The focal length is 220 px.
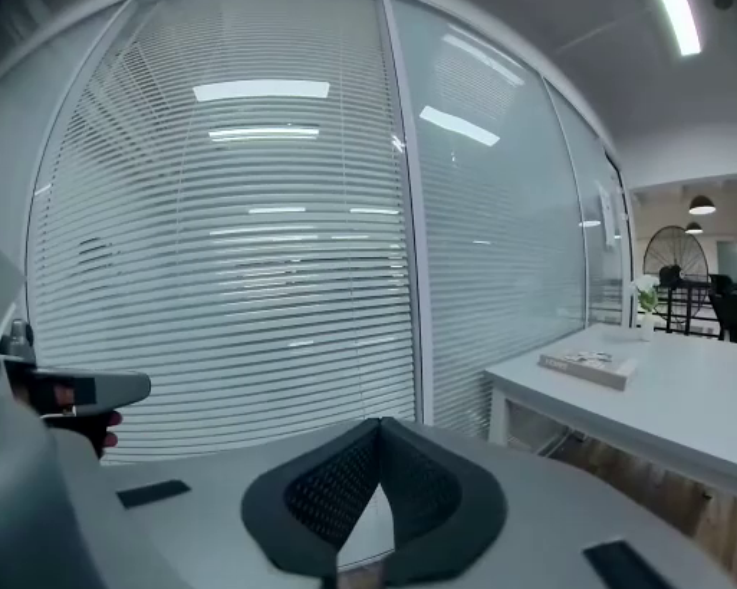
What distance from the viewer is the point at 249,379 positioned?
370mm

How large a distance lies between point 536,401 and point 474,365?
18.8 cm

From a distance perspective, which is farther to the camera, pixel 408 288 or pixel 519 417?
pixel 519 417

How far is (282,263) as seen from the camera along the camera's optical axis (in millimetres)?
395

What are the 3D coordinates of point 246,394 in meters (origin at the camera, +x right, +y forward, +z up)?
(-0.241, 0.367, -0.188)

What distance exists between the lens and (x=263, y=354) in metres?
0.381

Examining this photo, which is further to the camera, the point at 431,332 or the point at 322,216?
the point at 431,332

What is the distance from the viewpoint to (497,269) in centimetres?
56.0

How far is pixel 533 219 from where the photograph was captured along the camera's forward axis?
0.622m

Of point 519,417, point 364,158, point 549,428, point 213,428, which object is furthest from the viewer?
point 549,428

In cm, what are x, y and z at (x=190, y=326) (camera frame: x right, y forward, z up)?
(-33.0, 33.9, -5.2)

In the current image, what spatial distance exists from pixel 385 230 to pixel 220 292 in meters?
0.347

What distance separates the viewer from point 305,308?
1.337ft

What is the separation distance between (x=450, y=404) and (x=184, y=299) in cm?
65.1

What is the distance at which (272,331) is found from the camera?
1.269ft

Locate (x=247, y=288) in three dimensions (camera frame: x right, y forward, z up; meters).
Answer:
(-0.221, 0.375, 0.015)

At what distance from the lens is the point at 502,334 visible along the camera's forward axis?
568mm

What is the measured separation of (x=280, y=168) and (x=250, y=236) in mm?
147

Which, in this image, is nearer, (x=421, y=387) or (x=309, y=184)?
(x=309, y=184)

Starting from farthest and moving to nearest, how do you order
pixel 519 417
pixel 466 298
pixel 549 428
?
pixel 549 428 > pixel 519 417 > pixel 466 298

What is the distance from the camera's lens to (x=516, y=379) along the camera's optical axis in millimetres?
450

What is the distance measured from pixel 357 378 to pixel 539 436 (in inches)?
36.23

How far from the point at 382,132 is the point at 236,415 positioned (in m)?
0.693
